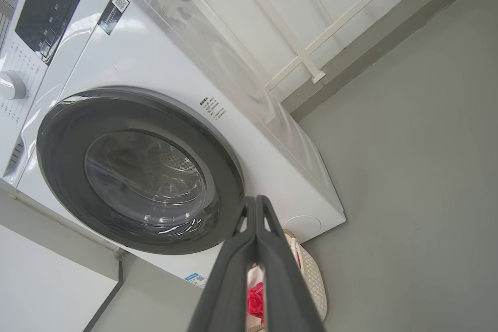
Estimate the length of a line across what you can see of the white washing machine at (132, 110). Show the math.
Actual size ≈ 83.1 cm
Edges: (4, 42), (341, 222)
Size in the image = √((341 − 4)² + (222 − 42)²) = 382 px
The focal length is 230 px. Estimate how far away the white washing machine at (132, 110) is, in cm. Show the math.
Distance from the camera = focal length × actual size / size in the image = 230 × 83.1 / 382 = 50.0 cm
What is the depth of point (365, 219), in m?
0.611
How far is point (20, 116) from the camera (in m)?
0.481
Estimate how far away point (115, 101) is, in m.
0.404
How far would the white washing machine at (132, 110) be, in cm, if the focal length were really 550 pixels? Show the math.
Distance from the camera = focal length × actual size / size in the image = 550 × 83.1 / 382 = 119.6 cm
